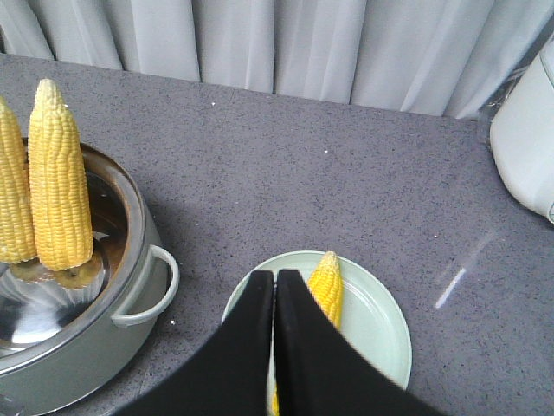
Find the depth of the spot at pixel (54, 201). 402 mm
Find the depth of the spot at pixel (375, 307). 482 mm
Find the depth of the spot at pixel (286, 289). 102 mm
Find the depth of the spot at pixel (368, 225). 571 mm
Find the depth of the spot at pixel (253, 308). 93 mm
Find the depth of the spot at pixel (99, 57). 714 mm
